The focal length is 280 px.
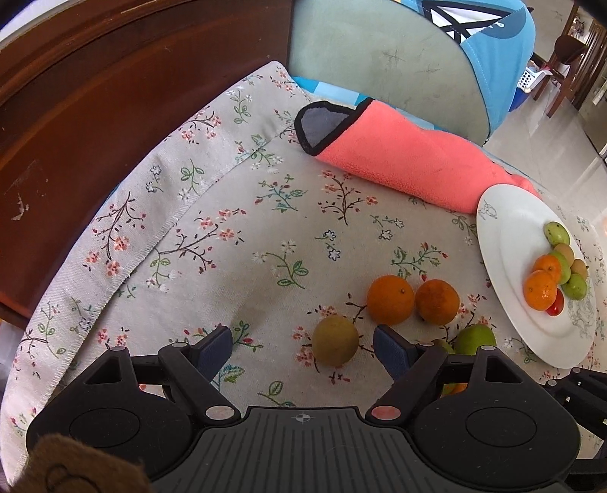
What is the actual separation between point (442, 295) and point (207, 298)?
151mm

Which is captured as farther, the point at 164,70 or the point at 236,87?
the point at 236,87

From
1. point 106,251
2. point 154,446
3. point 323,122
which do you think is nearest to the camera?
point 154,446

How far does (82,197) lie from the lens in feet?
0.509

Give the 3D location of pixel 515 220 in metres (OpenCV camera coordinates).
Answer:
(0.223, -0.045, 0.237)

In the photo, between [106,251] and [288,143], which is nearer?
[106,251]

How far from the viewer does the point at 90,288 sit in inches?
5.92

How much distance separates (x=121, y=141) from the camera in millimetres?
167

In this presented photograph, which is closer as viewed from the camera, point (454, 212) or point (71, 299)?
point (71, 299)

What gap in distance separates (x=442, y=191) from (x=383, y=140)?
7.1 centimetres

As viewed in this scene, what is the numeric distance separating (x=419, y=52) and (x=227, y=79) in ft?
0.787

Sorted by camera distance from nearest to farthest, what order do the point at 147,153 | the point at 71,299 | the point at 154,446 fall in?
the point at 154,446 < the point at 71,299 < the point at 147,153

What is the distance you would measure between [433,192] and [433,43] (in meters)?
0.211

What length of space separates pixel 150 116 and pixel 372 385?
10.03 inches

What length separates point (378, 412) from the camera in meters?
0.060

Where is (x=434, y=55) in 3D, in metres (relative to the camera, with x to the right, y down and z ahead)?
(0.163, -0.260, 0.257)

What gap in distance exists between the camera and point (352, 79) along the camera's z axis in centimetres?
34.0

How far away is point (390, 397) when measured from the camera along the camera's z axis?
0.066m

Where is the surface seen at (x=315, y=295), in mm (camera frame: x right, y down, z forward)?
(7, 22, 184)

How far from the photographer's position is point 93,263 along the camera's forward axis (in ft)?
0.502

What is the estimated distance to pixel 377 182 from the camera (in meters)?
0.238

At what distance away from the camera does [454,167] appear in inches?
9.35

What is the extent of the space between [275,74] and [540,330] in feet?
1.264
